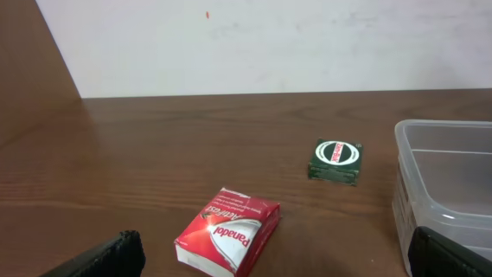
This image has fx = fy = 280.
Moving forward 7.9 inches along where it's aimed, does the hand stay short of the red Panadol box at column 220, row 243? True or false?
false
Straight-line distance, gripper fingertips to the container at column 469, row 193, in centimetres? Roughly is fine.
~32 centimetres
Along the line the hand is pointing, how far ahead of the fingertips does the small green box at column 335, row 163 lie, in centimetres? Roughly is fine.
~23 centimetres
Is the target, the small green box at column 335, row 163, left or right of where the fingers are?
right
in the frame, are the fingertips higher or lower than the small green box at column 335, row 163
lower
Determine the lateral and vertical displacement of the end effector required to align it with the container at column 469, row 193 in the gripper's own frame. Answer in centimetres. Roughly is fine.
right by 23 centimetres / down by 12 centimetres
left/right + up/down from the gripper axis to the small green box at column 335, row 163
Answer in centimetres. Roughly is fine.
right by 8 centimetres / down by 10 centimetres
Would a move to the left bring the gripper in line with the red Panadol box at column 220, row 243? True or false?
true
